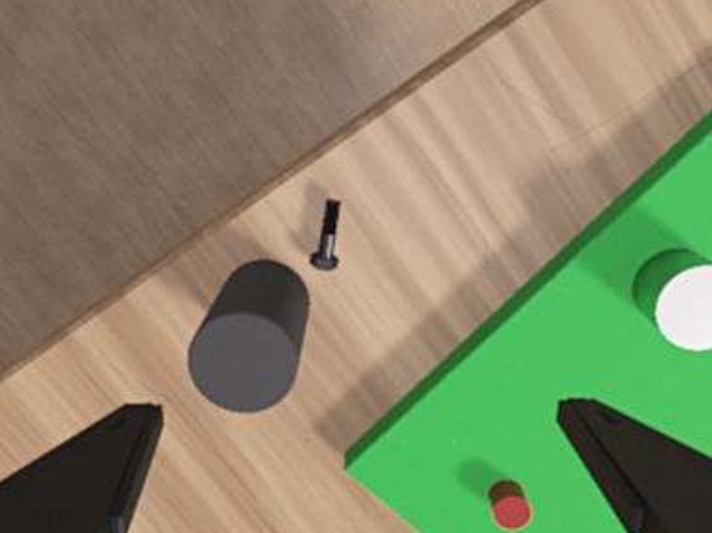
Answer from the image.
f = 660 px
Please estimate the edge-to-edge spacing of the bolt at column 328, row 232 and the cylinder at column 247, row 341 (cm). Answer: 0.6
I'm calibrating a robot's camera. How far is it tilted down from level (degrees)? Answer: 72
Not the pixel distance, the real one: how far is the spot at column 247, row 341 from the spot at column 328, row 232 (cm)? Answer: 4.6
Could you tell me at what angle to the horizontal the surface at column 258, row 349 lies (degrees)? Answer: 0
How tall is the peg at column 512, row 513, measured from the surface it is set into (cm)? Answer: 0.9
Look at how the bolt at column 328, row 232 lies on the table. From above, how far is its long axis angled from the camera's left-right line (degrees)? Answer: 81
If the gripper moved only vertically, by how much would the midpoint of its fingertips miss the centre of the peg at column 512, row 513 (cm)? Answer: 9.0
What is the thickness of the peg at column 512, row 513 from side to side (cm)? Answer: 1.2
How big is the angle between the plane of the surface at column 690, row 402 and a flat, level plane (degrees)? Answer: 0
